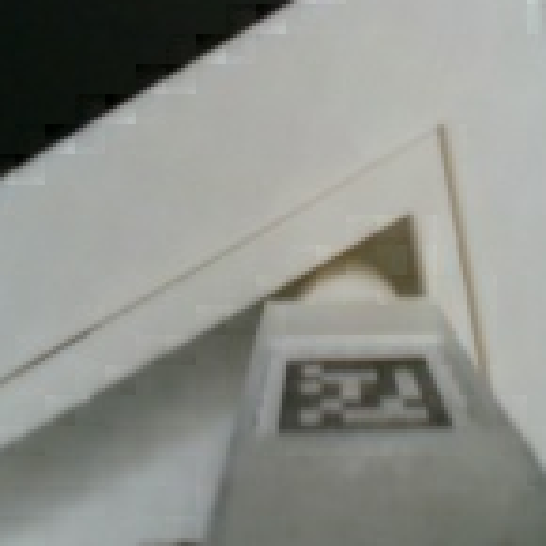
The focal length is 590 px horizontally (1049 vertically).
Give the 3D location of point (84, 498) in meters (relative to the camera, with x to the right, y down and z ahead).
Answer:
(-0.044, 0.030, 0.145)

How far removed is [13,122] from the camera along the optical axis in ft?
0.470

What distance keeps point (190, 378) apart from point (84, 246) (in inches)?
1.34

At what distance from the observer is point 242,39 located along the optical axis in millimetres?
107

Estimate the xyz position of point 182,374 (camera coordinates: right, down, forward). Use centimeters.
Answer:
(-2.1, 1.3, 13.9)

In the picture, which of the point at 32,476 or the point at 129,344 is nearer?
the point at 129,344

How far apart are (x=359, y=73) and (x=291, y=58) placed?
0.48 inches

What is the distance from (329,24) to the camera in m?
0.104

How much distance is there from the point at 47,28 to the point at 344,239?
78 millimetres

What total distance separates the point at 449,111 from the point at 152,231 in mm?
55

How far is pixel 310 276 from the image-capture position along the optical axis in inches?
4.56

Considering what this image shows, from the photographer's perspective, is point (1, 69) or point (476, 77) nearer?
point (476, 77)

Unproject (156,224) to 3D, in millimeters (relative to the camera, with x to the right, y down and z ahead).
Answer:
(-21, -5, 111)

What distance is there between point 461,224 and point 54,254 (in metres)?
0.074

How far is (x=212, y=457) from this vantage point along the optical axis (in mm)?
140

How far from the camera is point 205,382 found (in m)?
0.138

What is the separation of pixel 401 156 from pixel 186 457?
0.067m

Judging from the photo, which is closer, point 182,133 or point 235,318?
point 182,133

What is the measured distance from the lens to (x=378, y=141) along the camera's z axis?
0.104m

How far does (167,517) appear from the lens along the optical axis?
14.3cm

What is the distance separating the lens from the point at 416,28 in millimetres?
102
